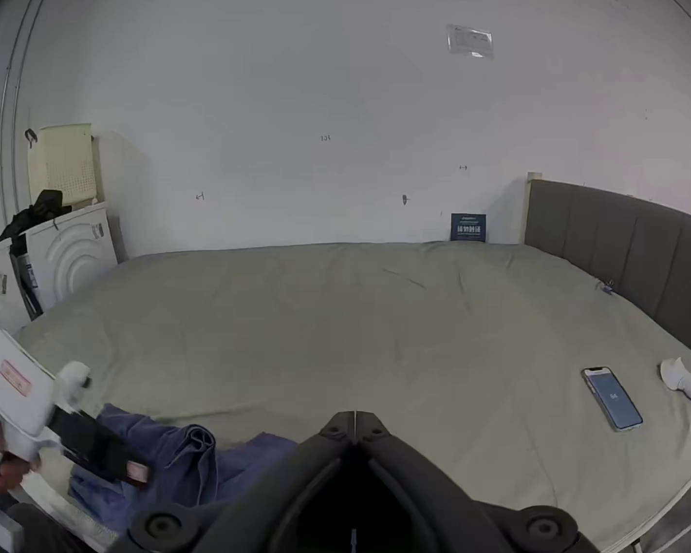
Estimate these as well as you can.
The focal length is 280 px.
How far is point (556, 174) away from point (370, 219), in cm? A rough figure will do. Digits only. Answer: 100
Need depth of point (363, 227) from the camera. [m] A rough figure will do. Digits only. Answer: 1.24
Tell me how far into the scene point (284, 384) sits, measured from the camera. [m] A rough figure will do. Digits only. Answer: 0.40
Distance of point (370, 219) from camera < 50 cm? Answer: no
